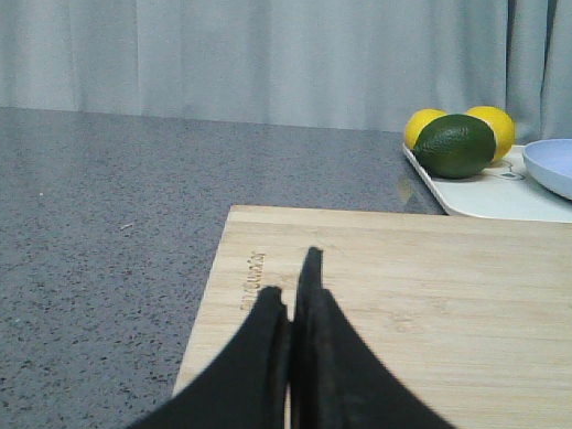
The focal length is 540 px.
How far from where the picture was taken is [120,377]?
0.831ft

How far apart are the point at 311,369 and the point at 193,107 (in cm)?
72.0

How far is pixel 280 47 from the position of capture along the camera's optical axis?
2.435 feet

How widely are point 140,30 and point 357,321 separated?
1.939 ft

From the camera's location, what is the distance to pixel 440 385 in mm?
233

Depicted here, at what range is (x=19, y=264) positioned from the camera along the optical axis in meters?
0.353

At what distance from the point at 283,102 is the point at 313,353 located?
70.3cm

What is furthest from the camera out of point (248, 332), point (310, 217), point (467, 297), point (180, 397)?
point (310, 217)

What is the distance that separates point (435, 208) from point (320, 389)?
1.392 ft

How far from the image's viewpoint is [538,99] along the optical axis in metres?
0.765

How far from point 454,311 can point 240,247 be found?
0.138 meters

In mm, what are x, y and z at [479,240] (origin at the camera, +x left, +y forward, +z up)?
(-137, 381, -19)

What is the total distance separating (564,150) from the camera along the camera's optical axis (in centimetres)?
63.1

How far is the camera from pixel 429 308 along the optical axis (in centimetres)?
29.1

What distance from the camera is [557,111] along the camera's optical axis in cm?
77.0

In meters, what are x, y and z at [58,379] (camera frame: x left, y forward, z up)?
(0.102, 0.251, -0.075)

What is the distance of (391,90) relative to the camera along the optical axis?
2.504 ft

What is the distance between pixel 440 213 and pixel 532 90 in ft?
1.279

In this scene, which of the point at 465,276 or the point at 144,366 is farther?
the point at 465,276

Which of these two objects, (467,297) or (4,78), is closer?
(467,297)

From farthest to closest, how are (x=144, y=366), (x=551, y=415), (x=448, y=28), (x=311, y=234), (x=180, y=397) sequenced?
(x=448, y=28) → (x=311, y=234) → (x=144, y=366) → (x=551, y=415) → (x=180, y=397)

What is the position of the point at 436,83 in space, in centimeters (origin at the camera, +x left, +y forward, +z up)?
(-21.3, 75.7, 18.5)

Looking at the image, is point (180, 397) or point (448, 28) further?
point (448, 28)
